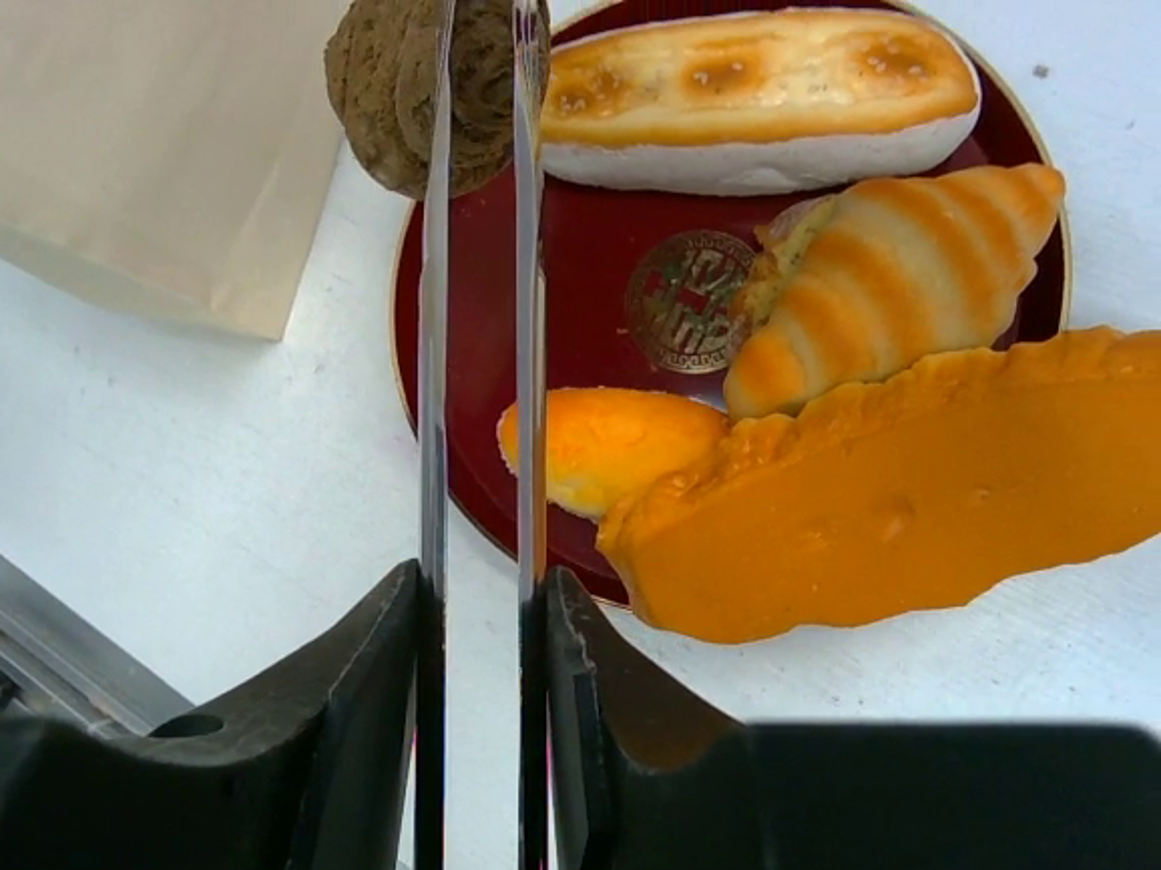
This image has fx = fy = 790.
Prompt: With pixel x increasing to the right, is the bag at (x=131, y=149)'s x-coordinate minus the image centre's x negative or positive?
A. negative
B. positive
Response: A

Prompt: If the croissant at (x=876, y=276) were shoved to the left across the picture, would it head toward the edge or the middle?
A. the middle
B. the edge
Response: A

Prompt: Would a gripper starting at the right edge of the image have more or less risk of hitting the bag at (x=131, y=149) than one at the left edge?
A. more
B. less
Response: B

